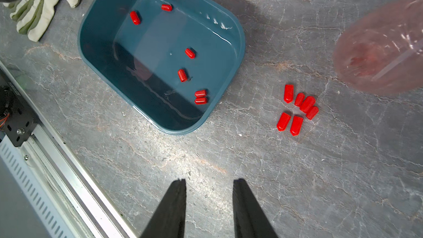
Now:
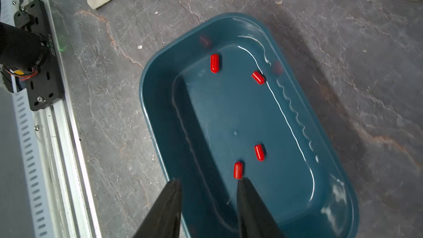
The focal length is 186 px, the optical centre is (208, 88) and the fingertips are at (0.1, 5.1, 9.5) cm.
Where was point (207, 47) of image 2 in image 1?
[125, 11]
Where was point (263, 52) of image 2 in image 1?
out of view
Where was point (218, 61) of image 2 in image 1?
[137, 15]
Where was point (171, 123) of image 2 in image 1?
[124, 77]
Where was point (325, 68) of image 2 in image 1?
out of view
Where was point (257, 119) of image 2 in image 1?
[179, 34]
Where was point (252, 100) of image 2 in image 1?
[170, 25]
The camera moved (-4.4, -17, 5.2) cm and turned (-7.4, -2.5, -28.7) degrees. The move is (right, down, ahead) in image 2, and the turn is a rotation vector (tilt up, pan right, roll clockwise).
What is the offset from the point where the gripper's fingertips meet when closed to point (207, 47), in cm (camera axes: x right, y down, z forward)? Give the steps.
In image 1: (125, 11)
Lens distortion: small
Corrected for the turn = (125, 11) rotated by (7.4, 2.5, 28.7) degrees = (184, -48)
Shift in y = -48 - 47 = -95 px
Pixels from centre = -48 - 88 = -136 px
Depth = (focal length * move down - pixels from centre * move ahead) / shift = (186 * (-17) - (-136) * 5.2) / (-95) = (-3162 - (-707.2)) / (-95) = -2454.8 / (-95) = 25.8 cm
Right of the camera: about -0.2 cm
Down from the camera: about -5.4 cm
From the fingertips = (right, down, depth) - fingertips = (-0.2, -5.4, 25.8) - (0.1, 5.1, 9.5) = (-0.3, -10.5, 16.3) cm
Would the fingertips close on that exact spot? no
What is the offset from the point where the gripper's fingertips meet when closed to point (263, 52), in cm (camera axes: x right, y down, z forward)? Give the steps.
In image 1: out of view, so can't triangulate
Estimated depth: about 24.7 cm
Right of the camera: about 7.3 cm
Down from the camera: about -4.5 cm
From the fingertips = (right, down, depth) - fingertips = (7.3, -4.5, 24.7) - (0.1, 5.1, 9.5) = (7.2, -9.6, 15.2) cm
Would the fingertips close on that exact spot? no
